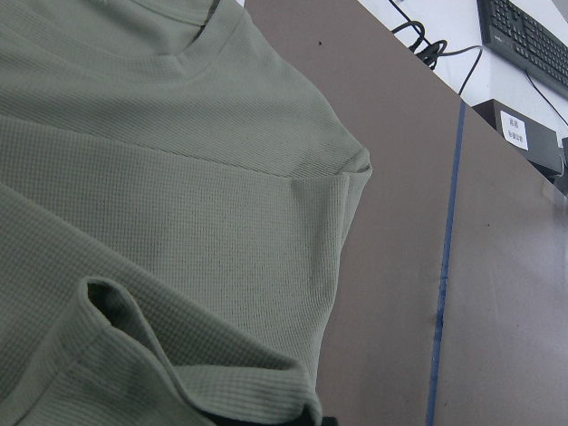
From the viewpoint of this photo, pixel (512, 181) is 21.9 inches away.
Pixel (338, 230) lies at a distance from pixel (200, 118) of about 5.0 inches.
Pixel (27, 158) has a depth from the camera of 8.6 inches.
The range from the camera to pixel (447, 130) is 18.8 inches.
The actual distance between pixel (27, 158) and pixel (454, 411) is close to 16.1 inches.
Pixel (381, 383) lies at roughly 13.7 inches from the camera.
